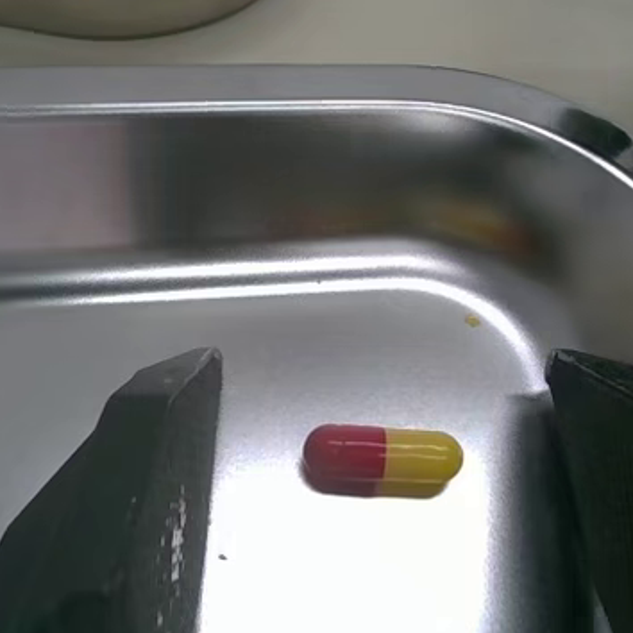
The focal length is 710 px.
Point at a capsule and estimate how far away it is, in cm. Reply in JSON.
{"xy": [344, 453], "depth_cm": 9.5}
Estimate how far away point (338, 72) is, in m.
0.110
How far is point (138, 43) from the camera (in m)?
0.150
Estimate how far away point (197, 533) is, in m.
0.093
